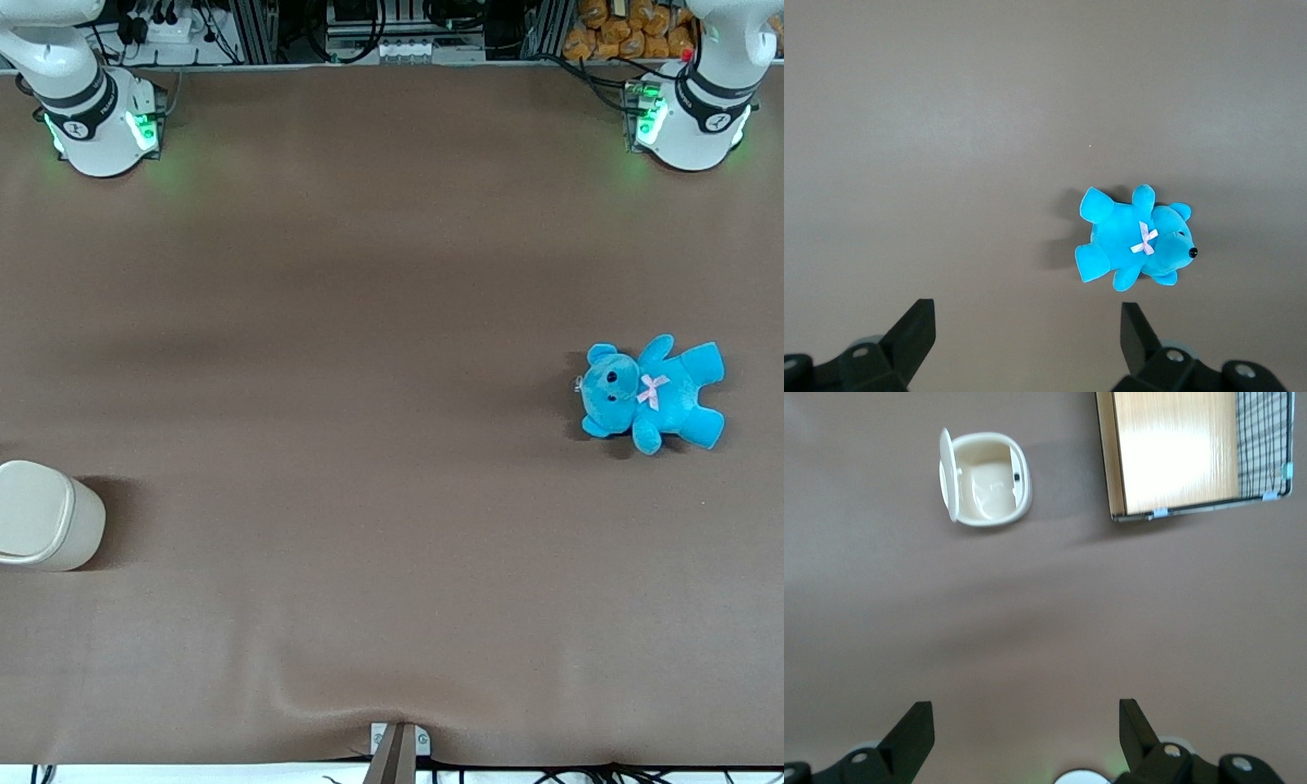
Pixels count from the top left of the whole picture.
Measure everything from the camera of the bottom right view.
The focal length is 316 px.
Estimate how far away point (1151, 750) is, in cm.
10.0
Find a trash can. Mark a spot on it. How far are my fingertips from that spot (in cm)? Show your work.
Where the fingertips would meet: at (1029, 697), depth ≈ 15.5 cm
Trash can: at (986, 479), depth ≈ 58.8 cm
Ahead = object depth - fingertip depth = 58.8 - 15.5 = 43.3 cm
Right of the fingertips ≈ -10.8 cm
Down from the fingertips ≈ -25.7 cm
Straight-line distance = √(ahead² + right² + down²) = √(43.3² + (-10.8)² + (-25.7)²) = 51.5 cm
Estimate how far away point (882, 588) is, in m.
0.647
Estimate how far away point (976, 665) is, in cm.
67.4
